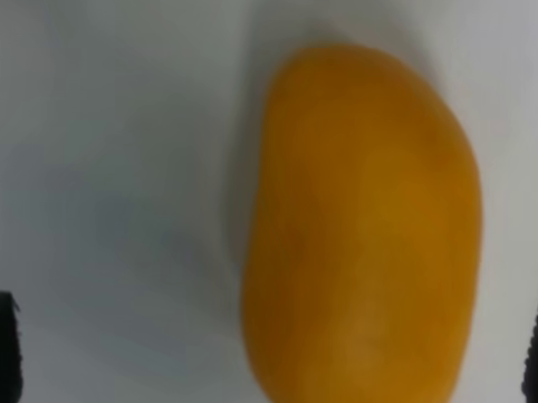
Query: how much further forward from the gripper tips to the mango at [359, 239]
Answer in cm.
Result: 4.5 cm.
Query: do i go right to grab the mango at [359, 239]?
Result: Yes.
